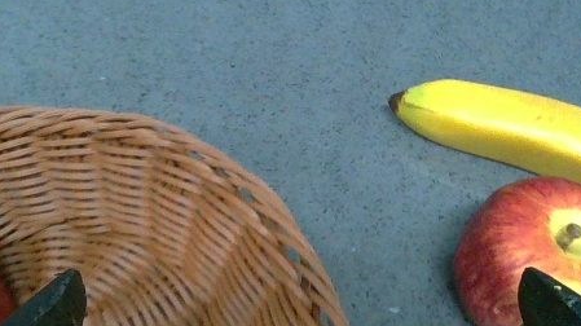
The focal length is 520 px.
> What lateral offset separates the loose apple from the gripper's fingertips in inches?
right by 4.3
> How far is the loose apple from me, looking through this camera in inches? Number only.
7.8
